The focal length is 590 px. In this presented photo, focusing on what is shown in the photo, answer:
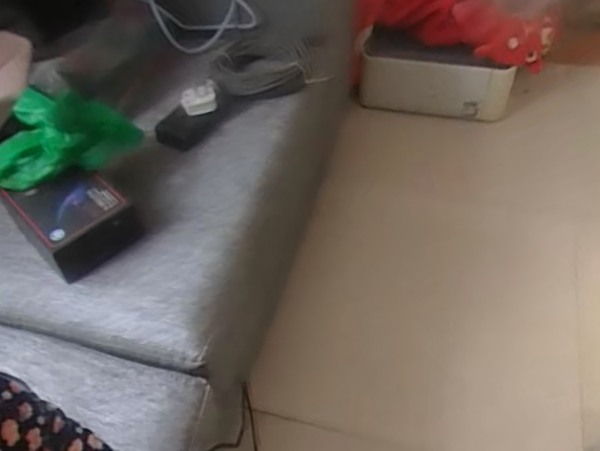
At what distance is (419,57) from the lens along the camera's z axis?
143.7cm

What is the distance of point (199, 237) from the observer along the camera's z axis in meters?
0.740

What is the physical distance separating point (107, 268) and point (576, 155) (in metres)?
1.090

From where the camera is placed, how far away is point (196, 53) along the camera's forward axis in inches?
40.87

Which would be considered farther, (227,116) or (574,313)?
(574,313)

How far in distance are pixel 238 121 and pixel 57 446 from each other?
589mm

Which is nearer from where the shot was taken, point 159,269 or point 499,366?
point 159,269

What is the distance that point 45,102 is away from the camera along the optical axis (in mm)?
713

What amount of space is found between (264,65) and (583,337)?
0.747 metres

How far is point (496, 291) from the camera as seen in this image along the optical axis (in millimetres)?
1220

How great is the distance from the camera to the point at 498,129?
1529 millimetres

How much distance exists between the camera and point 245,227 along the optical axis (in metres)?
0.752

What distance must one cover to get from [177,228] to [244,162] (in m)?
0.137

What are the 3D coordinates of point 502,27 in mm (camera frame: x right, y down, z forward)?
(445, -437, 1338)

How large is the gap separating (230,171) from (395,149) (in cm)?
79.8

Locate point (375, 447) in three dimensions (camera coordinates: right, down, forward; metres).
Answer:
(0.124, 0.367, 0.989)

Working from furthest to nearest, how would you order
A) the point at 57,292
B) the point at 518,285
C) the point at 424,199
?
the point at 424,199 > the point at 518,285 > the point at 57,292

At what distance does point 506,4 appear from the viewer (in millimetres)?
1356

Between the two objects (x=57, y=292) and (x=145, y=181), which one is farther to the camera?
(x=145, y=181)

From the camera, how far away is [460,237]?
1.320m

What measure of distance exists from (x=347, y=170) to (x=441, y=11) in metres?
0.424

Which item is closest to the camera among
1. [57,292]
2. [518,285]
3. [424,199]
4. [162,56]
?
[57,292]

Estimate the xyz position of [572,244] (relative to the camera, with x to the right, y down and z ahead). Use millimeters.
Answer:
(547, 37, 1224)
